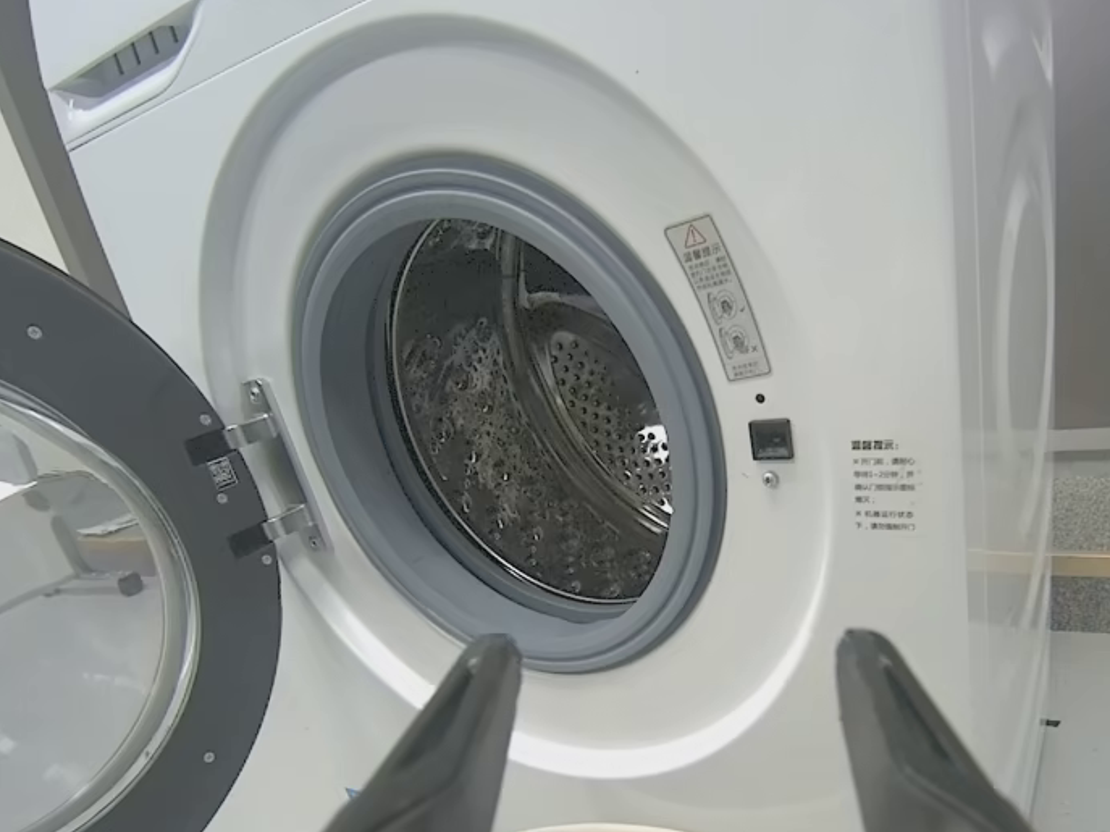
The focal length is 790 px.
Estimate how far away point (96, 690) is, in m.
0.512
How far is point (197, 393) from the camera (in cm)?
55.6
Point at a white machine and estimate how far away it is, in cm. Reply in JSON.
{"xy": [579, 230], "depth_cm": 41.2}
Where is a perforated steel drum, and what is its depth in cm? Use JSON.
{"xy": [529, 416], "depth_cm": 88.7}
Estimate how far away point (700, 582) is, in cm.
48.1
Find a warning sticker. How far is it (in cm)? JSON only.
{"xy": [693, 238], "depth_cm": 39.0}
